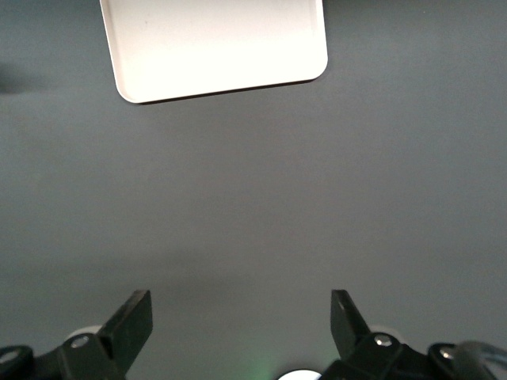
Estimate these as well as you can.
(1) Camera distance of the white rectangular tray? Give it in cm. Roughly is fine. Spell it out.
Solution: fifty-four centimetres
